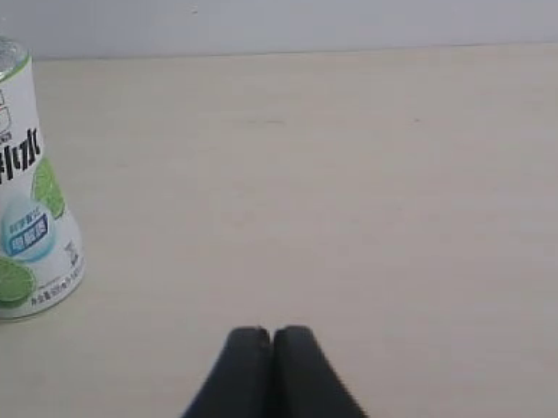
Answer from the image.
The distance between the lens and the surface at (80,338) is 14.7 in.
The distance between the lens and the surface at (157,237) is 17.5 in.
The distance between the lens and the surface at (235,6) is 26.0 in.
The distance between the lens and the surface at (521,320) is 14.7 in.
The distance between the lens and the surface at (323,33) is 26.6 in.
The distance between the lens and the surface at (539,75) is 24.1 in.
